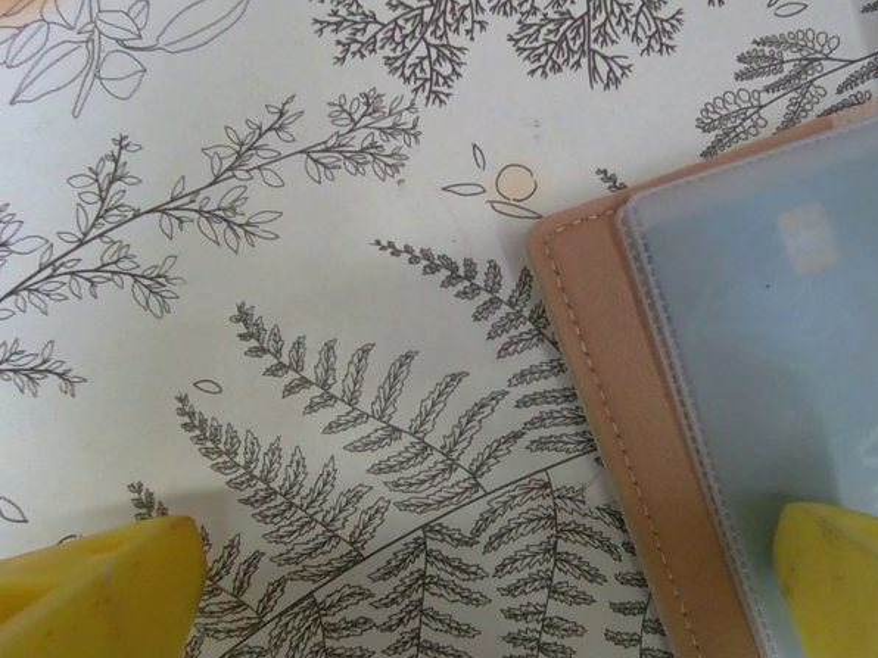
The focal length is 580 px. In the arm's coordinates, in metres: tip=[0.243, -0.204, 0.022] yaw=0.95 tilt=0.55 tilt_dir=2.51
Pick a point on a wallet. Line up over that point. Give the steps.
Wallet: at (744, 302)
Spot straight below the gripper: (486, 525)
Error right in the picture ≈ 0.043 m
Error up in the picture ≈ 0.038 m
Picture right, in the arm's axes = (cos(yaw), sin(yaw)) = (cos(0.95), sin(0.95)) = (0.582, 0.813)
Picture up, in the arm's axes = (-sin(yaw), cos(yaw)) = (-0.813, 0.582)
Move = error right * picture right + error up * picture up = 0.043 * (0.582, 0.813) + 0.038 * (-0.813, 0.582) = (-0.006, 0.057) m
Goal = tip + move = (0.243, -0.204) + (-0.006, 0.057) = (0.237, -0.147) m
Length of the move = sqrt((-0.006)^2 + 0.057^2) = 0.057 m
Lined up before the move (within 0.02 m)? 0.057 >= 0.02, so no
